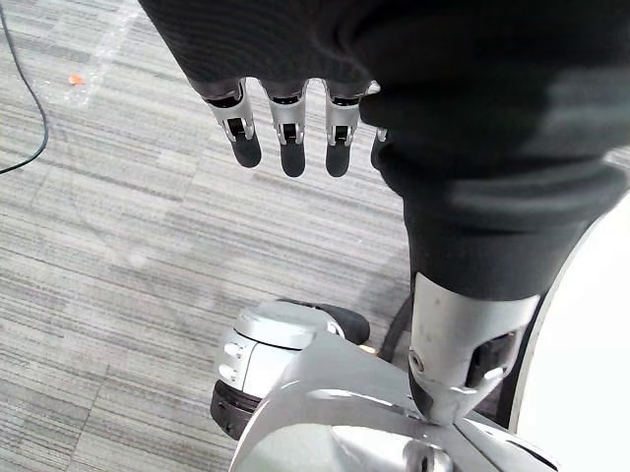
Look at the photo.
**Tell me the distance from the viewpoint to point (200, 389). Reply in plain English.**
It's about 54.9 centimetres away.

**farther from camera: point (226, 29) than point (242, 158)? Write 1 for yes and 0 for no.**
0

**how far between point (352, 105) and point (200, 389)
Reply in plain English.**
Looks like 57.4 centimetres.

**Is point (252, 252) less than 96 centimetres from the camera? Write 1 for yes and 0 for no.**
1

